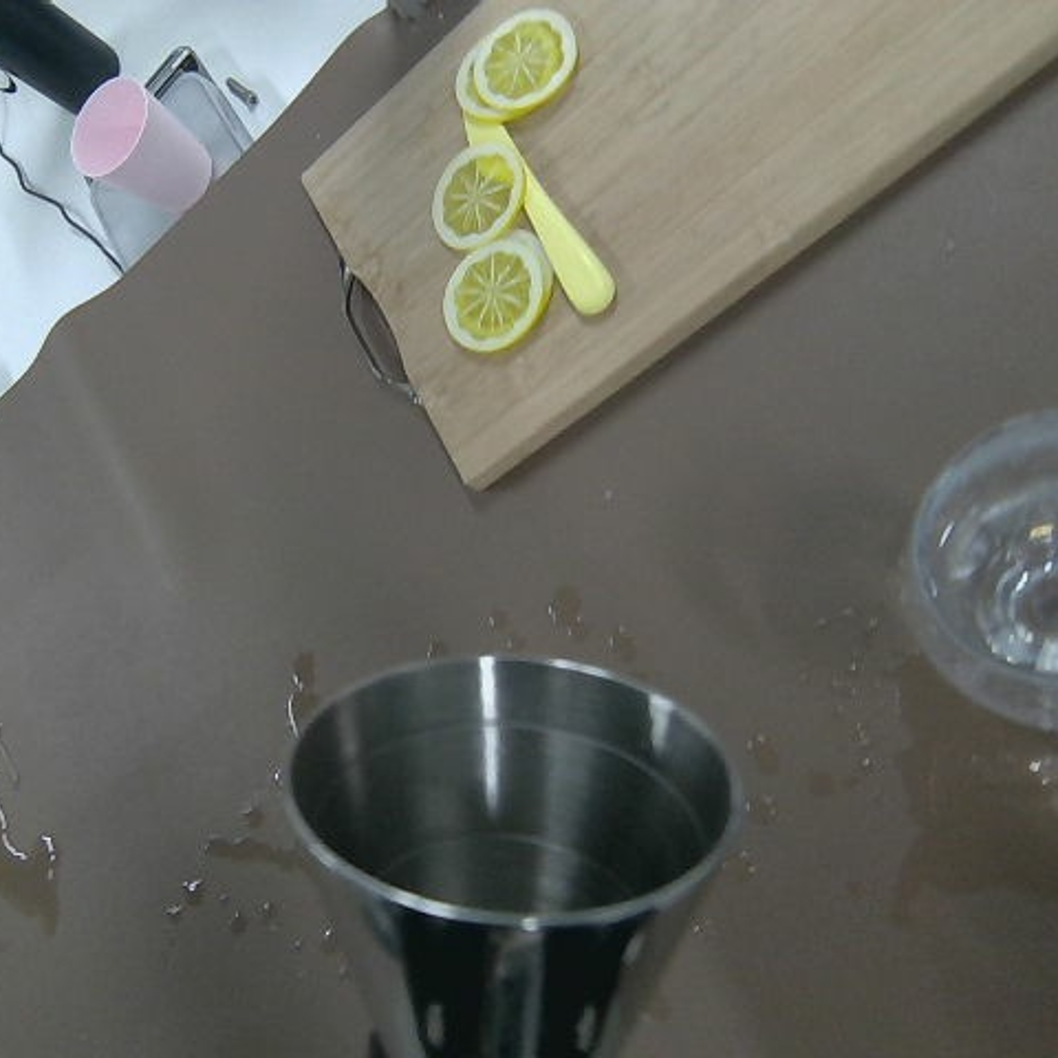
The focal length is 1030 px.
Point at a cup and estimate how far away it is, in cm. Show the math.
Pixel: (131, 144)
Edges: (110, 184), (175, 114)
Apparent size = √((175 − 110)² + (184 − 114)²) = 96 px
True size ≈ 6.9 cm
Depth = focal length × true size ÷ apparent size = 1030 × 6.9 ÷ 96 = 74.0 cm
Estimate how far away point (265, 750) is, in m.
0.580
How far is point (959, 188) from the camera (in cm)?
44.0
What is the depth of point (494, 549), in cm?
52.8
